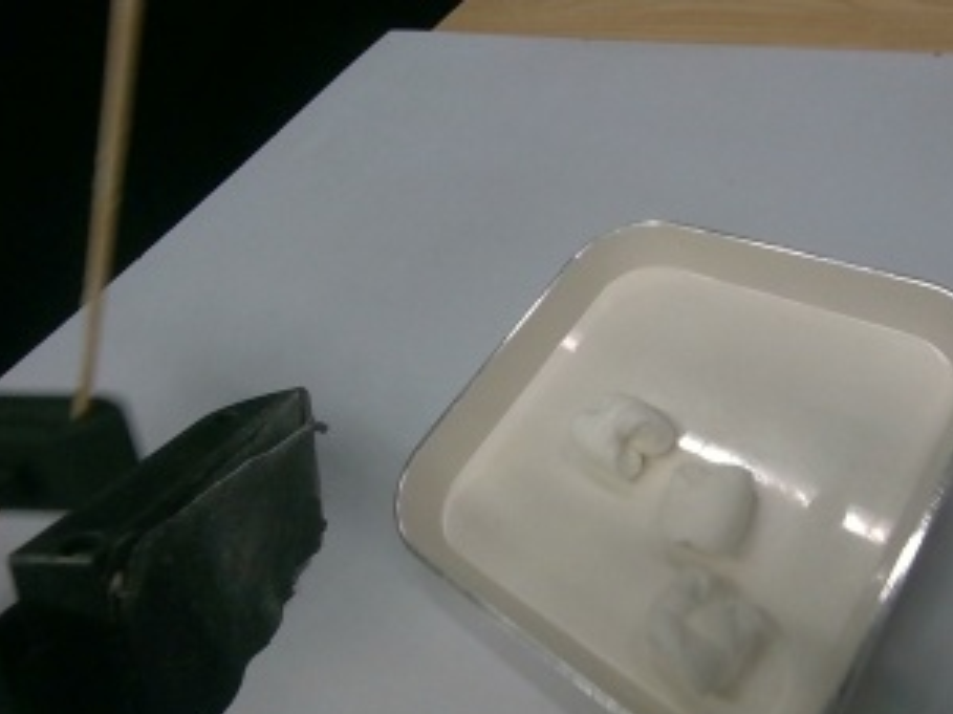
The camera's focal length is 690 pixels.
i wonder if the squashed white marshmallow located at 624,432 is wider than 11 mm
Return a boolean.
true
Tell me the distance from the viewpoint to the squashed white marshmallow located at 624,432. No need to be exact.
221 mm
